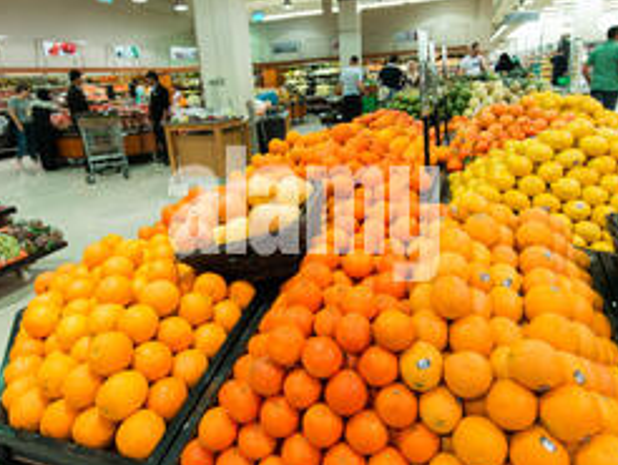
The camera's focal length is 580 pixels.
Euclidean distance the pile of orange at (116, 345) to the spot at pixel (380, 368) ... 45 cm
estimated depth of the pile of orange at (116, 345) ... 99 cm
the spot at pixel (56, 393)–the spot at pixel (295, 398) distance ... 46 cm
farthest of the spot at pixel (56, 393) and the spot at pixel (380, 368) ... the spot at pixel (56, 393)
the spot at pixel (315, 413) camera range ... 87 cm
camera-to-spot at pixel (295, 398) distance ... 89 cm
